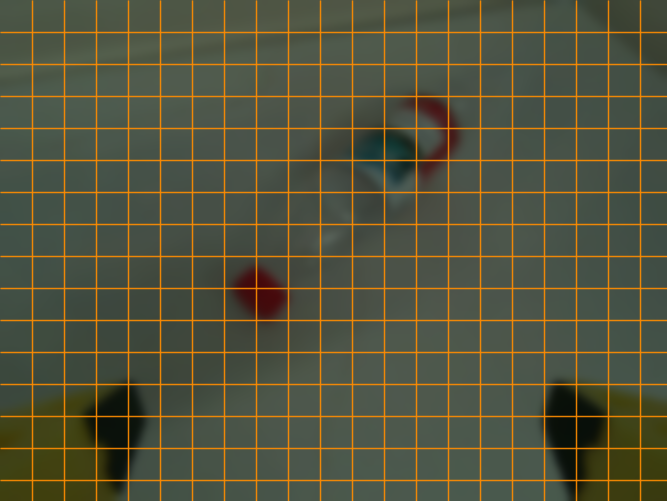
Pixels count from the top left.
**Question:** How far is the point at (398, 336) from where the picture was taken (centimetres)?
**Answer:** 27.1 centimetres

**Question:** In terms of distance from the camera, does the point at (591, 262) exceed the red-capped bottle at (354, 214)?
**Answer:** Yes

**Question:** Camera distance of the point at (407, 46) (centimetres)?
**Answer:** 43.8 centimetres

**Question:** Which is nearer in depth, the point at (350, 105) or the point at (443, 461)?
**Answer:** The point at (443, 461)

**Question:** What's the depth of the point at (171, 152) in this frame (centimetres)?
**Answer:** 31.8 centimetres

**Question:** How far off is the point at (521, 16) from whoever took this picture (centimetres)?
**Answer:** 50.8 centimetres

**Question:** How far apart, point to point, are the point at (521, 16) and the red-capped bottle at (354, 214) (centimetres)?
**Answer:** 43.2 centimetres

